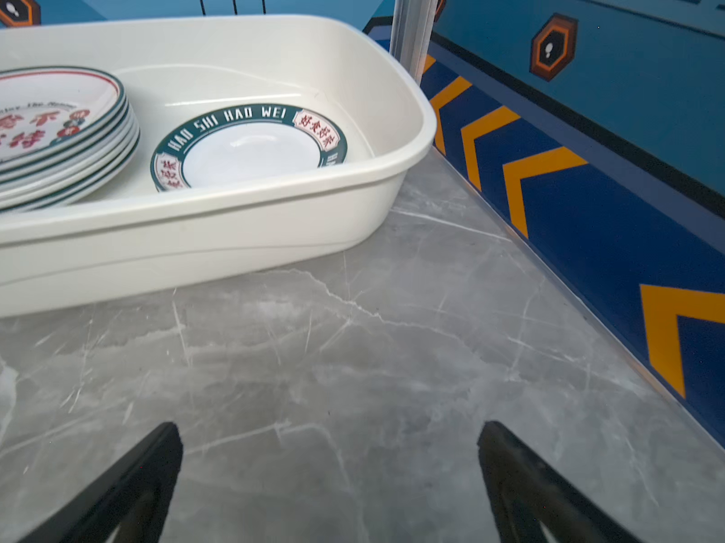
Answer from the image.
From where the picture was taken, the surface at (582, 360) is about 0.218 m away.
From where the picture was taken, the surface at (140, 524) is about 0.075 m away.
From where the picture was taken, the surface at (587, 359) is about 0.219 m away.
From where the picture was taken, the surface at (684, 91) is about 0.219 m away.
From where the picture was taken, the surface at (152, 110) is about 0.350 m away.
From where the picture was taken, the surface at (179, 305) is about 0.208 m away.
